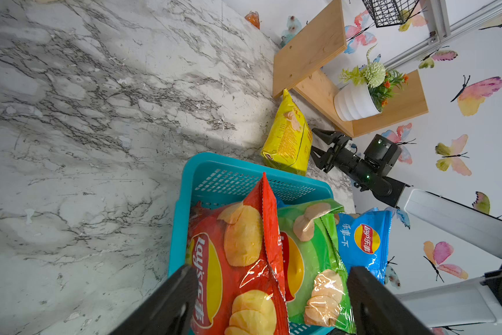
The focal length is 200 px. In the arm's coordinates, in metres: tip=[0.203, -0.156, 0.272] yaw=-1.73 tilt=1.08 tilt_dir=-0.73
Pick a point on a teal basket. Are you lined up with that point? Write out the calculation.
Teal basket: at (220, 179)
Spot straight below the gripper: (174, 261)
Offset right in the picture ≈ 0.078 m
Offset up in the picture ≈ 0.102 m
Picture right, in the arm's axes = (cos(yaw), sin(yaw)) = (cos(-1.73), sin(-1.73)) = (-0.159, -0.987)
Picture up, in the arm's axes = (-sin(yaw), cos(yaw)) = (0.987, -0.159)
Move = offset right · picture right + offset up · picture up = 0.078 · (-0.159, -0.987) + 0.102 · (0.987, -0.159) = (0.088, -0.093) m
Goal = tip + move = (0.203, -0.156) + (0.088, -0.093) = (0.291, -0.249) m
Distance to move = √(0.088² + (-0.093)²) = 0.128 m
Lined up (within 0.02 m)? 0.128 ≥ 0.02, so no
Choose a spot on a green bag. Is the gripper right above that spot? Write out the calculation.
Green bag: at (317, 297)
Spot straight below the gripper: (174, 261)
Offset right in the picture ≈ 0.143 m
Offset up in the picture ≈ -0.041 m
Picture right, in the arm's axes = (cos(yaw), sin(yaw)) = (cos(-1.73), sin(-1.73)) = (-0.159, -0.987)
Picture up, in the arm's axes = (-sin(yaw), cos(yaw)) = (0.987, -0.159)
Move = offset right · picture right + offset up · picture up = 0.143 · (-0.159, -0.987) + (-0.041) · (0.987, -0.159) = (-0.063, -0.135) m
Goal = tip + move = (0.203, -0.156) + (-0.063, -0.135) = (0.140, -0.291) m
Distance to move = √((-0.063)² + (-0.135)²) = 0.149 m
Lined up (within 0.02 m)? 0.149 ≥ 0.02, so no
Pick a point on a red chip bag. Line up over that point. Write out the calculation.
Red chip bag: at (233, 251)
Spot straight below the gripper: (174, 261)
Offset right in the picture ≈ 0.028 m
Offset up in the picture ≈ 0.008 m
Picture right, in the arm's axes = (cos(yaw), sin(yaw)) = (cos(-1.73), sin(-1.73)) = (-0.159, -0.987)
Picture up, in the arm's axes = (-sin(yaw), cos(yaw)) = (0.987, -0.159)
Move = offset right · picture right + offset up · picture up = 0.028 · (-0.159, -0.987) + 0.008 · (0.987, -0.159) = (0.003, -0.029) m
Goal = tip + move = (0.203, -0.156) + (0.003, -0.029) = (0.206, -0.185) m
Distance to move = √(0.003² + (-0.029)²) = 0.029 m
Already lined up (within 0.02 m)? 0.029 ≥ 0.02, so no
